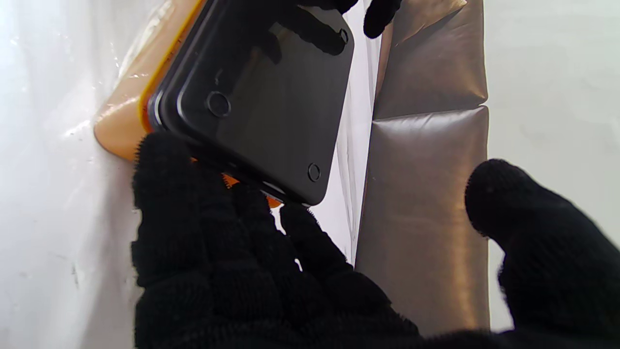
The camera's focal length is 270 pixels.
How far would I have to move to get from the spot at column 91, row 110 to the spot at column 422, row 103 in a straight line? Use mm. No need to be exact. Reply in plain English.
About 481mm.
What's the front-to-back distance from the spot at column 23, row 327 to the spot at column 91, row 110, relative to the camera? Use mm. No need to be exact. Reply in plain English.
Estimated 27mm.
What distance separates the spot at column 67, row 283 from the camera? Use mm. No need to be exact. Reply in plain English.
Looks like 138mm.
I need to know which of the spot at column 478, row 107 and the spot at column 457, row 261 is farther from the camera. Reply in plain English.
The spot at column 478, row 107 is further away.
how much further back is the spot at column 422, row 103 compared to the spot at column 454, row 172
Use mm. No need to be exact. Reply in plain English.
The gap is 84mm.
